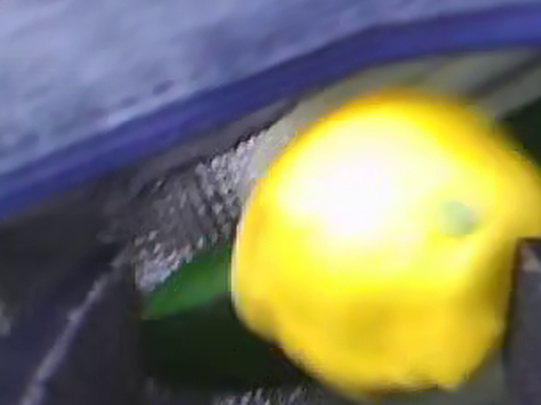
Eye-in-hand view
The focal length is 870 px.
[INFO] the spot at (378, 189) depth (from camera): 12 cm
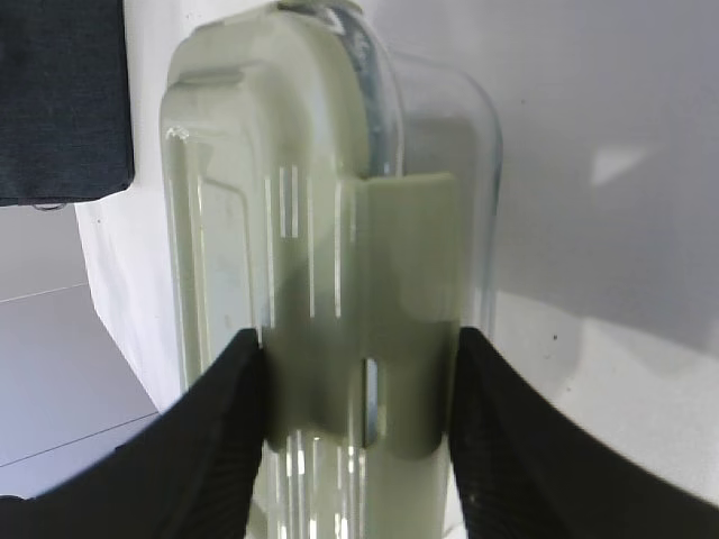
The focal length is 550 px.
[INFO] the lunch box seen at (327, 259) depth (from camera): 9 cm
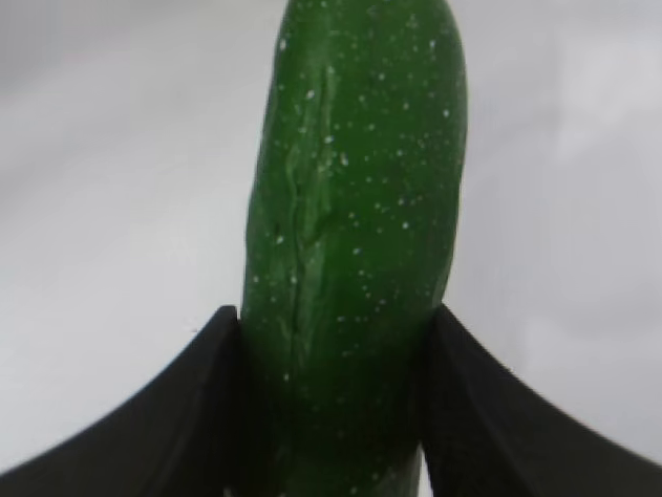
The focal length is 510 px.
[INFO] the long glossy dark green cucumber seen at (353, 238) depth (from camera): 9 cm
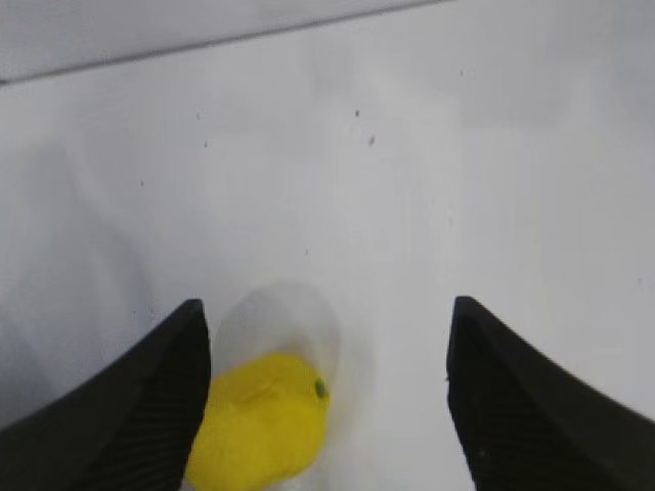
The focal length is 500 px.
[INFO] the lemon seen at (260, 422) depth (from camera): 18 cm
